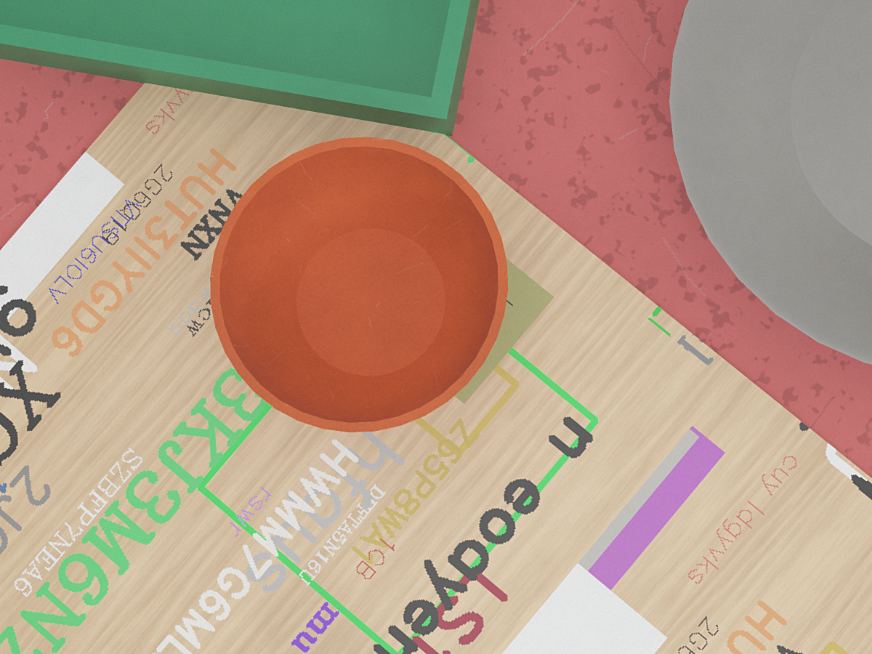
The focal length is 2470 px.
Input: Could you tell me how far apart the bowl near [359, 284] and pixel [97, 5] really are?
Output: 5.1 inches
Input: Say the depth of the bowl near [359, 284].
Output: 31.3 inches
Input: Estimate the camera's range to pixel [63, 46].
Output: 31.4 inches
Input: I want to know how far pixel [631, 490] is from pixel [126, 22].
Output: 9.0 inches
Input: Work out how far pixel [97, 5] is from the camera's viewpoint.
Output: 32.3 inches
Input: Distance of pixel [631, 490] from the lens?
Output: 30.7 inches
